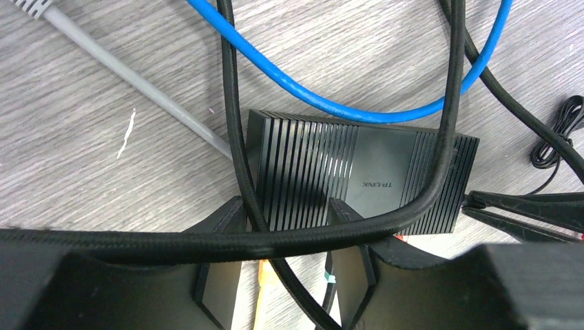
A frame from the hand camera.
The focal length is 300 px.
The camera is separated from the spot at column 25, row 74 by 13 cm.
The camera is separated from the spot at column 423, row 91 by 19 cm.
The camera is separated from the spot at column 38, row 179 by 14 cm.
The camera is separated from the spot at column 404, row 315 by 6 cm.
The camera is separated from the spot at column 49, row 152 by 14 cm.
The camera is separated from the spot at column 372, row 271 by 7 cm.
